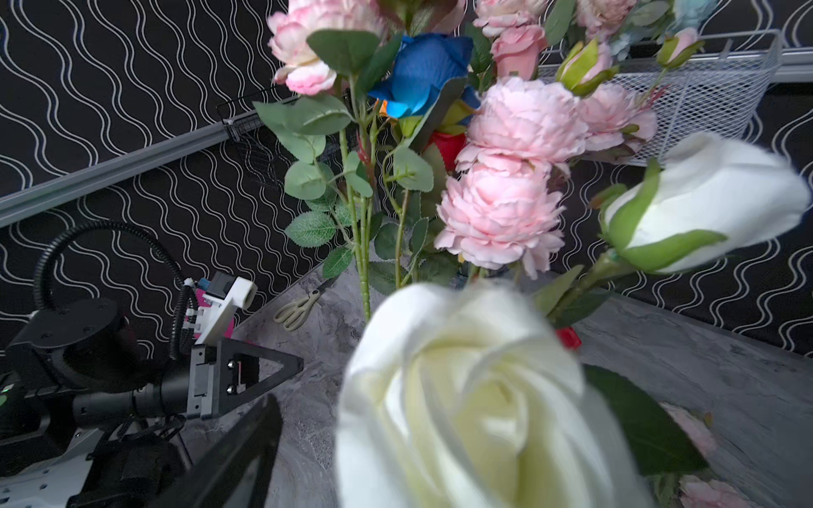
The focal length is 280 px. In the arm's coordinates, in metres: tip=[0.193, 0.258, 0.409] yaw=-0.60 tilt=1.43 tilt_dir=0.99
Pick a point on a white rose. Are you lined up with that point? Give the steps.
White rose: at (535, 445)
Where the gripper would land if lowered straight down: below the image
Gap right in the image ≈ 0.039 m
Gap up in the image ≈ -0.017 m (as if seen from straight overhead; perspective puts the point's pixel above the landing spot)
Image right, in the arm's axes = (cos(yaw), sin(yaw)) = (cos(-0.60), sin(-0.60)) = (0.825, -0.565)
Image up, in the arm's axes = (-sin(yaw), cos(yaw)) = (0.565, 0.825)
Move = gap right · image right + gap up · image up = 0.039 · (0.825, -0.565) + (-0.017) · (0.565, 0.825) = (0.023, -0.036) m
Goal = tip + move = (0.193, 0.258) + (0.023, -0.036) = (0.216, 0.222) m
Length of the move = √(0.023² + (-0.036)²) = 0.043 m
Lined up (within 0.02 m)? 0.043 ≥ 0.02, so no
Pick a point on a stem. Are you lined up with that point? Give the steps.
Stem: at (402, 216)
Where the gripper would land if lowered straight down: below the image
Gap right in the image ≈ 0.009 m
Gap up in the image ≈ 0.124 m
Image right, in the arm's axes = (cos(yaw), sin(yaw)) = (cos(-0.60), sin(-0.60)) = (0.825, -0.565)
Image up, in the arm's axes = (-sin(yaw), cos(yaw)) = (0.565, 0.825)
Move = gap right · image right + gap up · image up = 0.009 · (0.825, -0.565) + 0.124 · (0.565, 0.825) = (0.077, 0.097) m
Goal = tip + move = (0.193, 0.258) + (0.077, 0.097) = (0.270, 0.355) m
Length of the move = √(0.077² + 0.097²) = 0.124 m
Lined up (within 0.02 m)? 0.124 ≥ 0.02, so no
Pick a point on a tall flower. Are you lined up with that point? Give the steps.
Tall flower: at (306, 75)
Where the gripper would land if lowered straight down: below the image
Gap right in the image ≈ -0.035 m
Gap up in the image ≈ 0.138 m
Image right, in the arm's axes = (cos(yaw), sin(yaw)) = (cos(-0.60), sin(-0.60)) = (0.825, -0.565)
Image up, in the arm's axes = (-sin(yaw), cos(yaw)) = (0.565, 0.825)
Move = gap right · image right + gap up · image up = -0.035 · (0.825, -0.565) + 0.138 · (0.565, 0.825) = (0.049, 0.134) m
Goal = tip + move = (0.193, 0.258) + (0.049, 0.134) = (0.242, 0.392) m
Length of the move = √(0.049² + 0.134²) = 0.143 m
Lined up (within 0.02 m)? 0.143 ≥ 0.02, so no
